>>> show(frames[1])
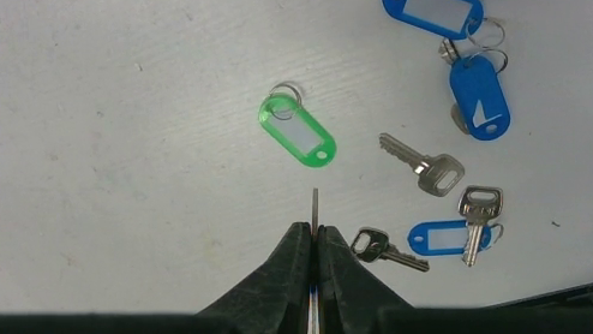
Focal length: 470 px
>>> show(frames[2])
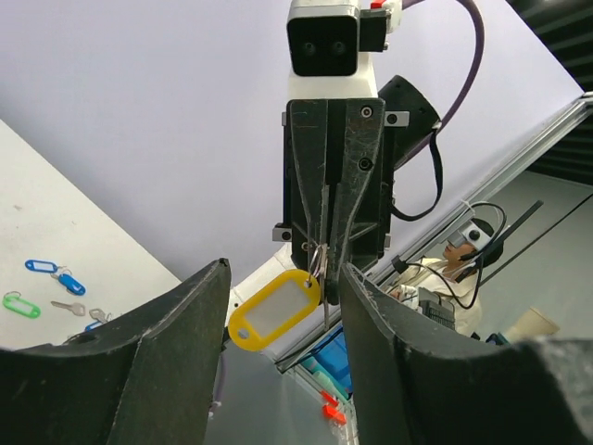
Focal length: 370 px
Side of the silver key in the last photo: left.
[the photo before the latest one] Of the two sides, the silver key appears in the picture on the right.
